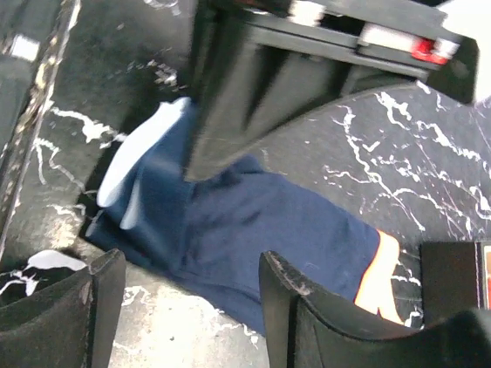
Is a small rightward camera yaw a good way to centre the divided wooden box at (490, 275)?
yes

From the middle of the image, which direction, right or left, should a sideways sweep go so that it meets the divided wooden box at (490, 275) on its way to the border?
right

